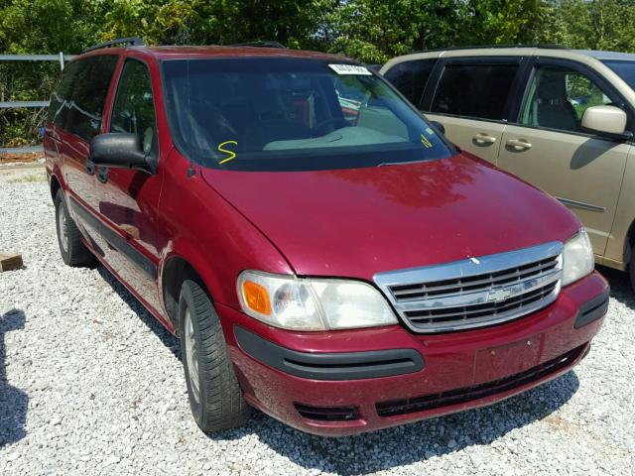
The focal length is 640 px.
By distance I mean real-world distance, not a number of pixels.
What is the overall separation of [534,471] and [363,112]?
7.12 ft

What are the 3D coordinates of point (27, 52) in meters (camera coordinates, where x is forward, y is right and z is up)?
(12.94, -5.82, 3.73)

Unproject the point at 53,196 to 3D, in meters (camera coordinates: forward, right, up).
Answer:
(5.67, -2.33, 0.36)

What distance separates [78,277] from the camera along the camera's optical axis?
5238 mm

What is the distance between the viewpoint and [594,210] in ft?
15.4

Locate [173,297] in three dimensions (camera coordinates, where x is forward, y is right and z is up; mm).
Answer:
(3221, -721, -300)

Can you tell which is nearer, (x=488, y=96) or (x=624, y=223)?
(x=624, y=223)

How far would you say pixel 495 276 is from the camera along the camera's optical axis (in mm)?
2523

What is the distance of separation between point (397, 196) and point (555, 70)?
117 inches

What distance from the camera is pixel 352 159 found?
3.25 meters

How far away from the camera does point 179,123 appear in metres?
3.26

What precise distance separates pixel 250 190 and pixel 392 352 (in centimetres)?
96

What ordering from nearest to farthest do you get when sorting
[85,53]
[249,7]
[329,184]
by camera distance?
[329,184]
[85,53]
[249,7]

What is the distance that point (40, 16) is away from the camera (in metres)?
13.0

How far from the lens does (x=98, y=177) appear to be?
4.02m

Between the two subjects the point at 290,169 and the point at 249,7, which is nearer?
the point at 290,169

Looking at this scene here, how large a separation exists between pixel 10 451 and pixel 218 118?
6.13 ft

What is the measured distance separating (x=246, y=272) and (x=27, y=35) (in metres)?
12.7

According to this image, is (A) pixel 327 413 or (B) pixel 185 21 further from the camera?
(B) pixel 185 21

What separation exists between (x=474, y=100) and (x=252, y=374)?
13.1 ft

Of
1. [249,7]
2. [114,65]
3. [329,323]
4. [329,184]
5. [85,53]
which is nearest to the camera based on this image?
[329,323]

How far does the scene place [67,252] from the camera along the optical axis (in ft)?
17.7

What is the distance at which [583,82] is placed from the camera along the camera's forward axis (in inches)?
194
